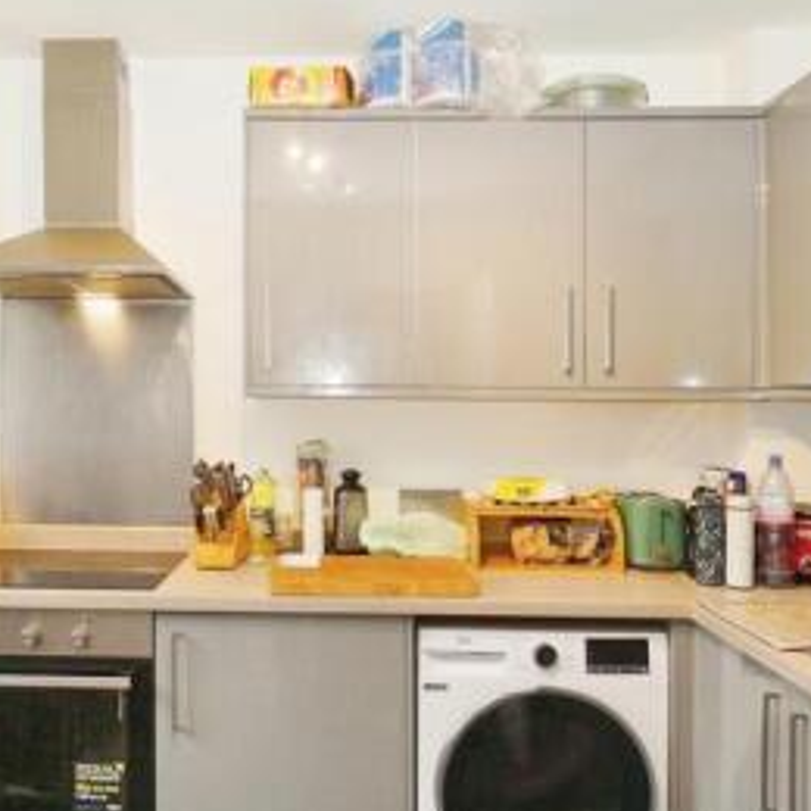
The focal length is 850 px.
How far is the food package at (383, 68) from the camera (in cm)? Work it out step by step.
Opposite edges: (386, 29), (386, 108)
Actual span: about 21.7 cm
Span in pixels = 108 - 29 = 79 px
Distance = focal length * actual span / span in pixels = 850 * 21.7 / 79 = 233.5 cm
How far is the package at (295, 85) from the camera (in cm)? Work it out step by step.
Opposite edges: (246, 86), (356, 85)
Actual span: about 31.0 cm
Span in pixels = sqrt((356 - 246)^2 + (86 - 85)^2) = 110 px
Distance = focal length * actual span / span in pixels = 850 * 31.0 / 110 = 239.5 cm
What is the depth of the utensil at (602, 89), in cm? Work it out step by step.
Opposite edges: (542, 92), (648, 92)
Actual span: about 30.2 cm
Span in pixels = 648 - 542 = 106 px
Distance = focal length * actual span / span in pixels = 850 * 30.2 / 106 = 242.2 cm
